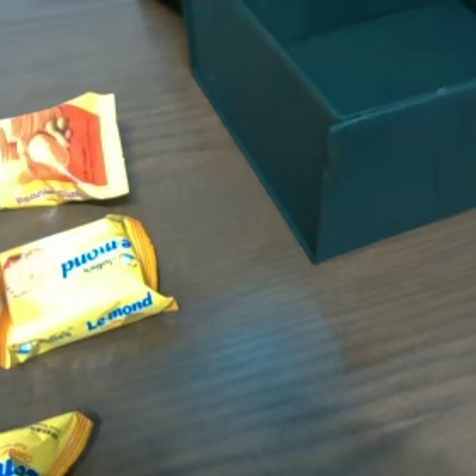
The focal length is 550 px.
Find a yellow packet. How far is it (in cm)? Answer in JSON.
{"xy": [38, 158], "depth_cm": 28.0}
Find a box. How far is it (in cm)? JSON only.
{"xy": [408, 107], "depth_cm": 20.3}
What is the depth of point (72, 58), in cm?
38.7
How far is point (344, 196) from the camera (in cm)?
23.0
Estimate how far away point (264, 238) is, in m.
0.274
